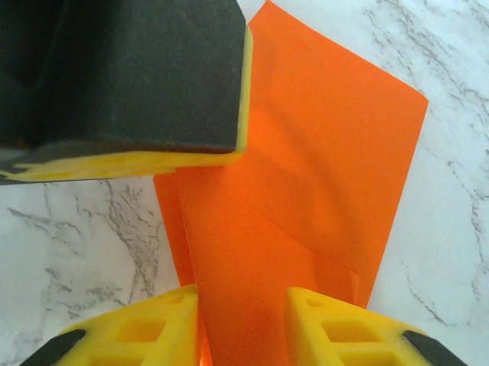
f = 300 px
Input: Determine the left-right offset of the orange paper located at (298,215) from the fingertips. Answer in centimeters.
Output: 2.2 centimeters right
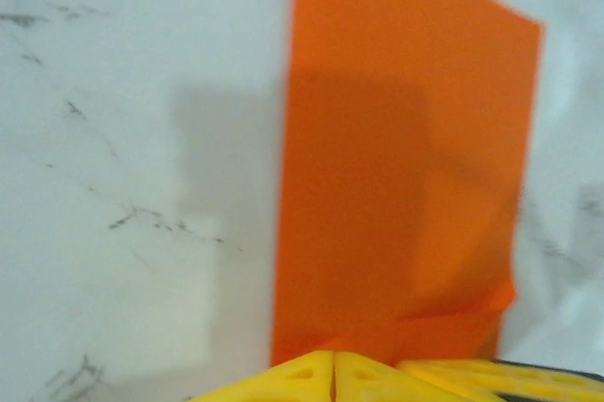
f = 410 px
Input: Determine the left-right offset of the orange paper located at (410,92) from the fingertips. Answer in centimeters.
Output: 2.1 centimeters right
